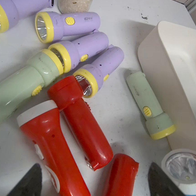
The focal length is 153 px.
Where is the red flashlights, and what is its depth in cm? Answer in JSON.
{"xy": [82, 123], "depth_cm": 20.2}
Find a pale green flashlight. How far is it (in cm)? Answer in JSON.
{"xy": [148, 103], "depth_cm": 27.9}
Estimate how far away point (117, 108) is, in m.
0.282
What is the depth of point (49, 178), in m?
0.189
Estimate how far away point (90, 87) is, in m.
0.233
